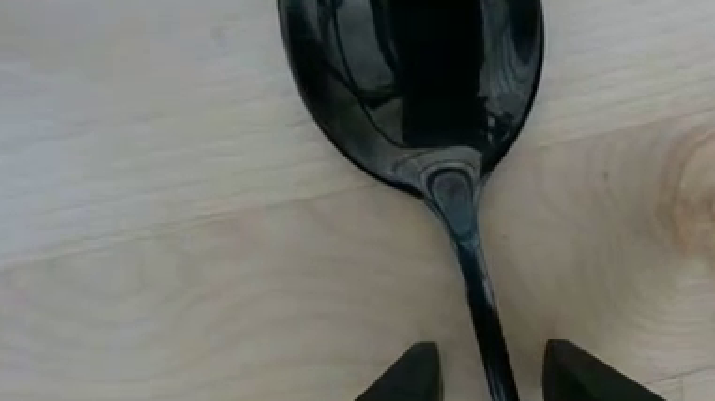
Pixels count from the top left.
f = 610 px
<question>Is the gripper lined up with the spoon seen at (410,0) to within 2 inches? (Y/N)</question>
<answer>N.</answer>
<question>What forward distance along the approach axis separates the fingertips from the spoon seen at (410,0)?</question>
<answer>Still 0.8 centimetres.</answer>
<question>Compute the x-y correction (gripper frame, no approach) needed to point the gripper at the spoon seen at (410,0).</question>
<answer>Move 1.3 centimetres to the left and 6.2 centimetres up.</answer>
